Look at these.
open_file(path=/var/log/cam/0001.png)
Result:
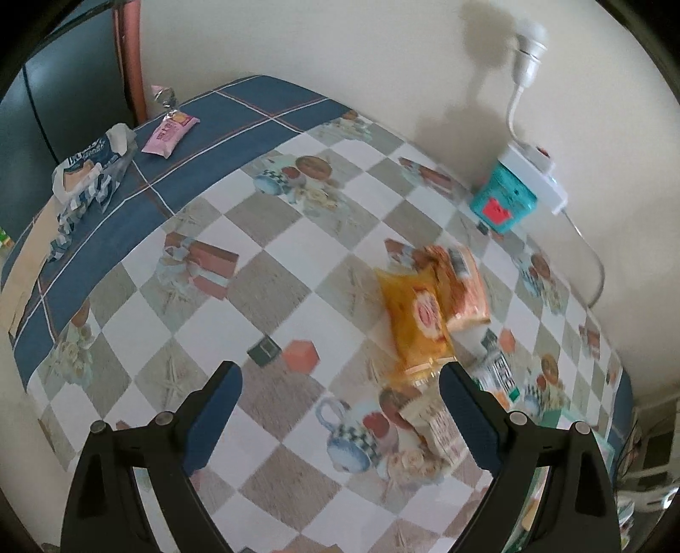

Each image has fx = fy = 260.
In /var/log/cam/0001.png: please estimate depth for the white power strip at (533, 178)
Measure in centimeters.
Approximately 25.0 cm.
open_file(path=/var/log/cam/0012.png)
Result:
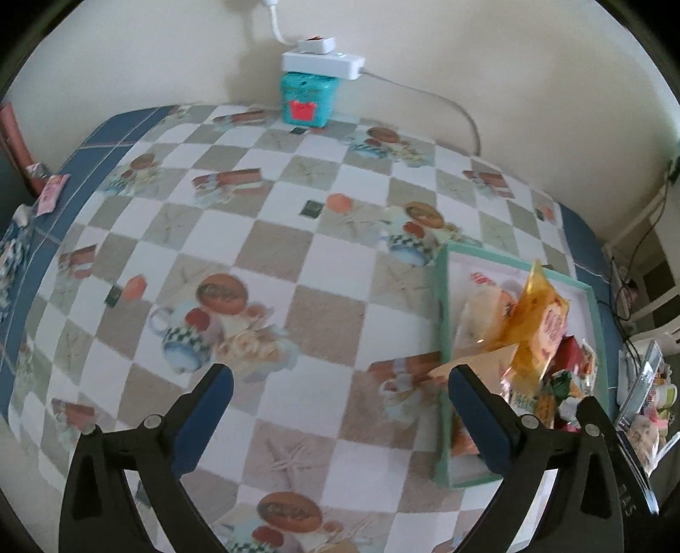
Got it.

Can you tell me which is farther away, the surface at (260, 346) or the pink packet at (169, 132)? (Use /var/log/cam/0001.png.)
I'd go with the pink packet at (169, 132).
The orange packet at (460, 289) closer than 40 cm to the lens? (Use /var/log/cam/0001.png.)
yes
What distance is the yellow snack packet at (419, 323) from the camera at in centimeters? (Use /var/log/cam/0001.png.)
Somewhere near 20.2 cm.
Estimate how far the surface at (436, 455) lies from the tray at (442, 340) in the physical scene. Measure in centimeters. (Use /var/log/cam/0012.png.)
Best guess: 10.4 cm.
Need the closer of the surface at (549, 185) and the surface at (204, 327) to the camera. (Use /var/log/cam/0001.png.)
The surface at (204, 327) is nearer the lens.
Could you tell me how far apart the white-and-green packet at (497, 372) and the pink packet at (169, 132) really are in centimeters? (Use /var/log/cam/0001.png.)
Around 50.1 cm.
